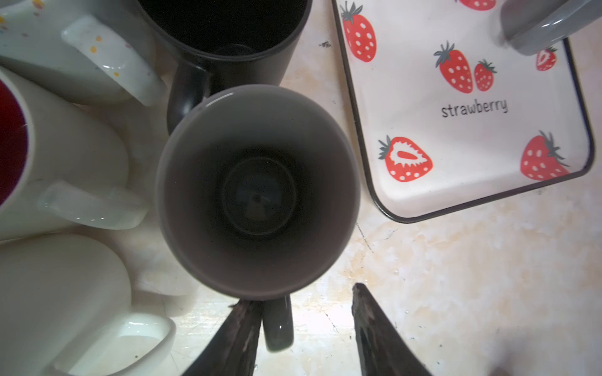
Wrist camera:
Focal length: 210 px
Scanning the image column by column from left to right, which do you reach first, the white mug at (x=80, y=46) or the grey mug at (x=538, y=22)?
The white mug
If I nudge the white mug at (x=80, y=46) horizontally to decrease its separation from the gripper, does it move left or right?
Right
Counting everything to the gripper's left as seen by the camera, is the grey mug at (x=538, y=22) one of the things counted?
No
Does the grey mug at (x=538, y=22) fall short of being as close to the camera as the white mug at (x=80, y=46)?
Yes
